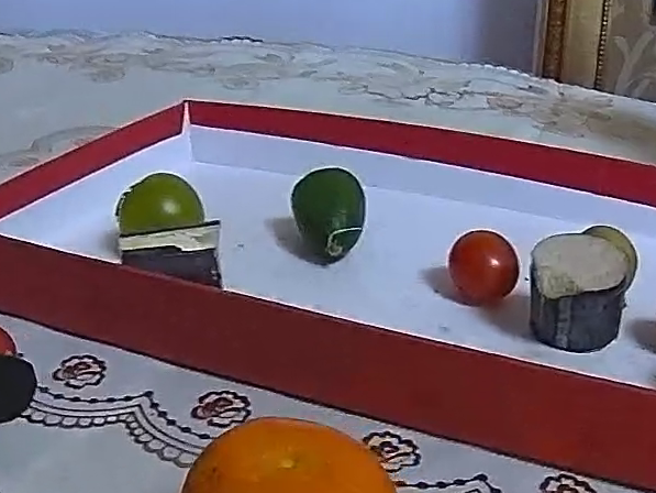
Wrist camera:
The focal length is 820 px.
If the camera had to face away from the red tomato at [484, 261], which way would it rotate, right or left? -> Left.
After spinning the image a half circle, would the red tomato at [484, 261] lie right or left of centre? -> Left.
